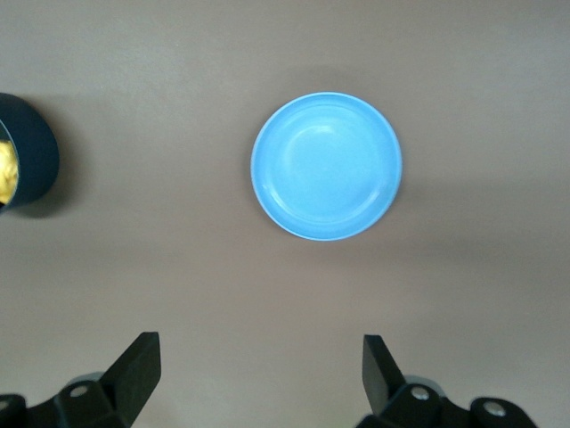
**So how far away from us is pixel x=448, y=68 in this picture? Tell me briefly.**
Around 44.4 cm.

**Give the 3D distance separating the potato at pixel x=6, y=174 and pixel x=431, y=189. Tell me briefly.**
Close to 58.6 cm.

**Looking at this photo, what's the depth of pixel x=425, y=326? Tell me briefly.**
About 54.2 cm from the camera.

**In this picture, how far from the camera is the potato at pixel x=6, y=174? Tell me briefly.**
Looks like 46.4 cm.

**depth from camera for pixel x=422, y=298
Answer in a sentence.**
Pixel x=422, y=298 sits about 52.9 cm away.

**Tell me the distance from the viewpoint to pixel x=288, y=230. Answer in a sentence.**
That's 49.1 cm.

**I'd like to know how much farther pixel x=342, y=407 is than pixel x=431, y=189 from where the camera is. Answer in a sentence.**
Pixel x=342, y=407 is farther by 10.6 cm.

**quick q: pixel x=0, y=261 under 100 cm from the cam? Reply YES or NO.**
YES

